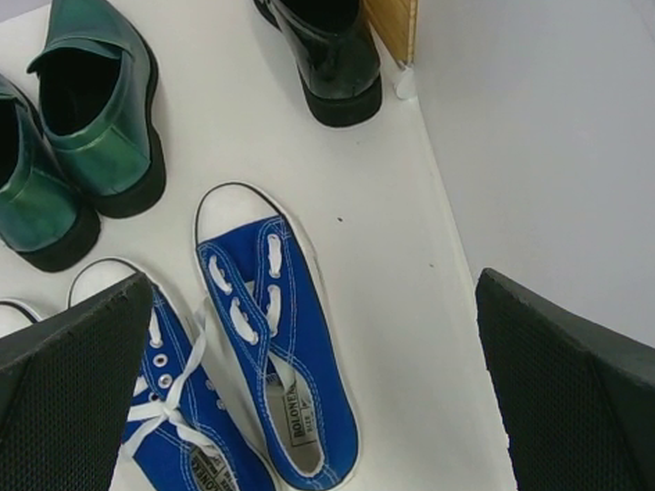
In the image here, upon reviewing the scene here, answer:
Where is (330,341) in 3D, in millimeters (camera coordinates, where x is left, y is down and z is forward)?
(-2, 72, 414)

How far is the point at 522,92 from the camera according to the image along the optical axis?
0.267 m

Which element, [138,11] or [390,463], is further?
[138,11]

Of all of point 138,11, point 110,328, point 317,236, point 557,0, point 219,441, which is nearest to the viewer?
point 110,328

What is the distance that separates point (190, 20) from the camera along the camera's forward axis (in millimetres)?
595

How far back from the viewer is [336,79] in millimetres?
470

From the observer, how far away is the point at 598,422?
8.5 cm

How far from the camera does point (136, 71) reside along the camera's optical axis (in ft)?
1.643

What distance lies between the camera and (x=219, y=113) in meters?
0.539

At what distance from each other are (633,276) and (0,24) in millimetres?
714

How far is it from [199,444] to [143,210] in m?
0.230

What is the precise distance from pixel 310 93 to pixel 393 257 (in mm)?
172

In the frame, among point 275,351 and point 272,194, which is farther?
point 272,194

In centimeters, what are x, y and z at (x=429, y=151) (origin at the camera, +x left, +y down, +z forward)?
(-9.3, -8.6, 49.6)

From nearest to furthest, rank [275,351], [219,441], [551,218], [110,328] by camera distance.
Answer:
[110,328] < [551,218] < [219,441] < [275,351]

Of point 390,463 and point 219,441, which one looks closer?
point 219,441

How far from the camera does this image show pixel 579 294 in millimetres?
252

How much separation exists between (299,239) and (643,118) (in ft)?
1.074

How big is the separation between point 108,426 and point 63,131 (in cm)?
39.3

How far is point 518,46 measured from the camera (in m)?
0.261

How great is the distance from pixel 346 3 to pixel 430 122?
13.0 cm

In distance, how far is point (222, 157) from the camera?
517mm

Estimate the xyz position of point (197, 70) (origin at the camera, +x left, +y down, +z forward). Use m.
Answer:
(0.138, -0.187, 0.565)
